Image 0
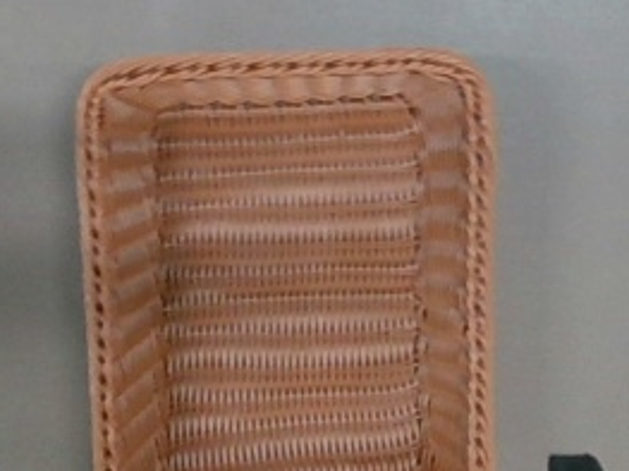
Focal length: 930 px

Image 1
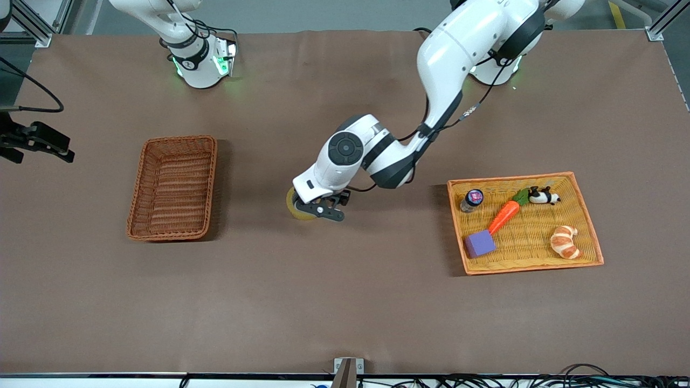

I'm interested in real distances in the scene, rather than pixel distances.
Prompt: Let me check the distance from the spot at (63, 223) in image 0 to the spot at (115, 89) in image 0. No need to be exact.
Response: 5 in

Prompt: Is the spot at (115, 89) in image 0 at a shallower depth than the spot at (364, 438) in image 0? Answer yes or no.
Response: yes

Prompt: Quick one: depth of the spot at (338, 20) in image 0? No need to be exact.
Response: 23 in

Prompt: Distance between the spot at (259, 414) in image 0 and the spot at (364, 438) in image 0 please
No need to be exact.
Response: 3 in

